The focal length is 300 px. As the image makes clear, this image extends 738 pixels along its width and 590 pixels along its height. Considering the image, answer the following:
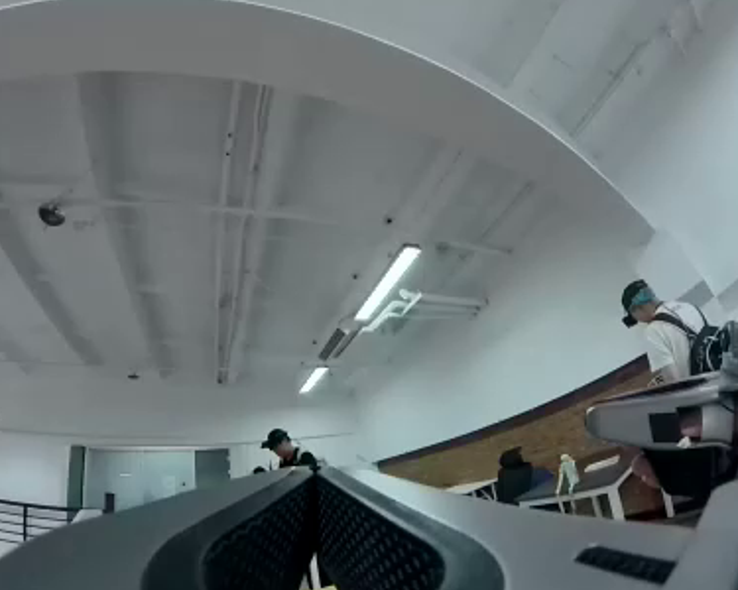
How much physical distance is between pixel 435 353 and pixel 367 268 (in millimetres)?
1700

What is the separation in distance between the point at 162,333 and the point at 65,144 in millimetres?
3036

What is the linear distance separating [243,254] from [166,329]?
210.6cm

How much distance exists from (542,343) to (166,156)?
152.11 inches

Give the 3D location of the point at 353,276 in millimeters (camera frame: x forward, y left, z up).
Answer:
(3556, 185, 226)

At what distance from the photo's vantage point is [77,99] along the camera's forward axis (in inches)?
46.30

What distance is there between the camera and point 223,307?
11.305 ft

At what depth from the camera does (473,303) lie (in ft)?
11.421

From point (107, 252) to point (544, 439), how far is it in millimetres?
4868

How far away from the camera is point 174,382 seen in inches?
185.06

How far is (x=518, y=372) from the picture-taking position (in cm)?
314.4

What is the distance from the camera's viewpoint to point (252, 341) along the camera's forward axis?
14.225 feet

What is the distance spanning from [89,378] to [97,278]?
2.985m

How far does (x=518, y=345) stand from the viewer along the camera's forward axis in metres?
3.175

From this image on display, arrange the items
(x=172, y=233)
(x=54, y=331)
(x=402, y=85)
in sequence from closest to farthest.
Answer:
(x=402, y=85) → (x=172, y=233) → (x=54, y=331)

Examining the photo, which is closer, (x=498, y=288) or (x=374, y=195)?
(x=374, y=195)

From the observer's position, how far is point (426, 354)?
4436 millimetres

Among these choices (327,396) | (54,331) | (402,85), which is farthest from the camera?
(327,396)

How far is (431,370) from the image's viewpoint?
429.3 cm

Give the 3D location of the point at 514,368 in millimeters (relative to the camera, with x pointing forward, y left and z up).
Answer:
(3194, -1655, -799)

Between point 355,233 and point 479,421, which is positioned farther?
point 479,421

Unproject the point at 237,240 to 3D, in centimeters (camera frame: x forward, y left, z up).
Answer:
(253.4, 119.4, 51.7)

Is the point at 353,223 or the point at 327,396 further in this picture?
the point at 327,396
